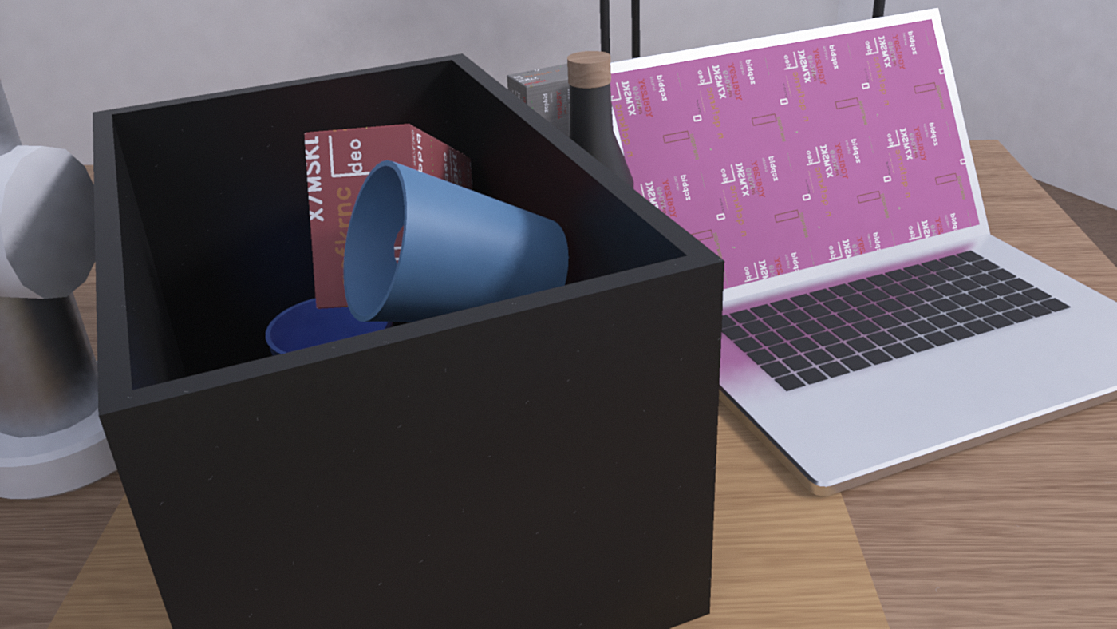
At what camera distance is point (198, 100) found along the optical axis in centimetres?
67.8

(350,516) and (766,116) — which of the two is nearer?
(350,516)

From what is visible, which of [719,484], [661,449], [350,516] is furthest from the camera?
[719,484]

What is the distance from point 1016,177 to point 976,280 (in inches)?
10.70

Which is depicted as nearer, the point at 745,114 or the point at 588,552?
the point at 588,552

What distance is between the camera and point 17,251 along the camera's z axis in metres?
0.585

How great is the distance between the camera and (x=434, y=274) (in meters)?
0.508

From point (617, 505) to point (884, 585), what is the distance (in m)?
0.185

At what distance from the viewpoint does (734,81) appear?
0.836 metres

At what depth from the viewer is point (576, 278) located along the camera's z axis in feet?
1.939

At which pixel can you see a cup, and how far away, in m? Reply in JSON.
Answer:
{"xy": [442, 248], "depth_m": 0.507}

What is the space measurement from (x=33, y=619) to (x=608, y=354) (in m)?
0.384

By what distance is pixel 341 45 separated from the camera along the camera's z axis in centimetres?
286.7

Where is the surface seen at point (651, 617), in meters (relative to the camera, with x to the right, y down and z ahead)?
(0.050, 0.162, 0.533)

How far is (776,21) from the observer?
358.7 cm

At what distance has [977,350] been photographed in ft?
2.439

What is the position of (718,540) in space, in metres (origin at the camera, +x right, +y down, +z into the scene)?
(0.096, 0.136, 0.600)

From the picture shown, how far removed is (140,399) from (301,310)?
0.339 meters
